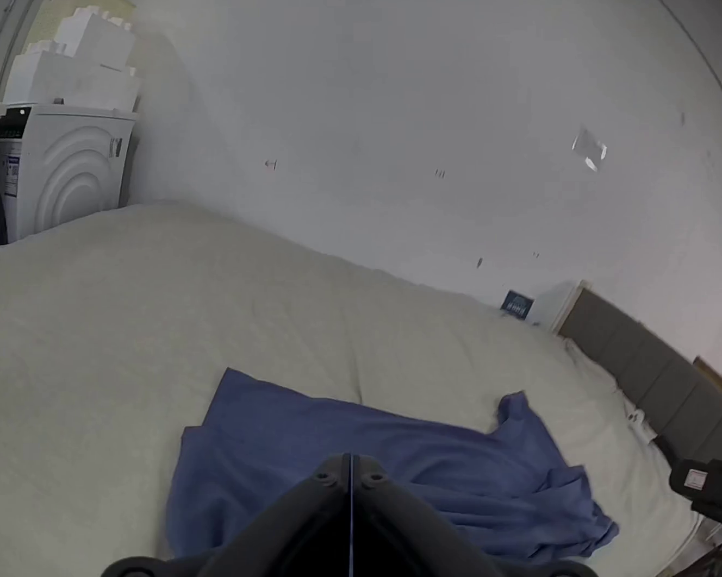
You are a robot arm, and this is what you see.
From the viewpoint of this photo, pixel <280, 432> is 33.3 cm away.
The distance between the camera and pixel <391, 433> comes out to 39.7 cm.
Depth comparison of pixel <268, 258> and pixel <555, 101>: the farther is pixel <555, 101>.
In the comparison between pixel <314, 57> and pixel <504, 381>, the closer to the camera is pixel <504, 381>.
Pixel <481, 79> appears at a camera distance of 105.5 cm.
A string stretched from pixel <280, 432> to pixel <481, 79> would measure 141.8 cm.
